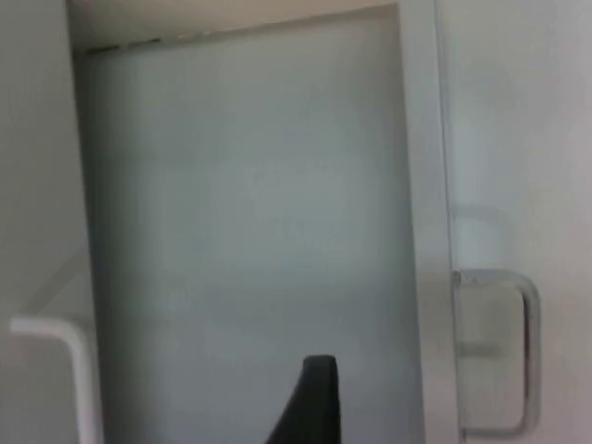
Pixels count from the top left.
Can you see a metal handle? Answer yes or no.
yes
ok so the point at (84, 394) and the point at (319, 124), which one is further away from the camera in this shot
When the point at (84, 394) and the point at (319, 124) are compared by camera distance, the farther is the point at (319, 124).
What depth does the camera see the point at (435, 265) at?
Measured from the camera, the point at (435, 265) is 8.4 inches away.
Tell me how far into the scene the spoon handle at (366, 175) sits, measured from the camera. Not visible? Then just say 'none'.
none
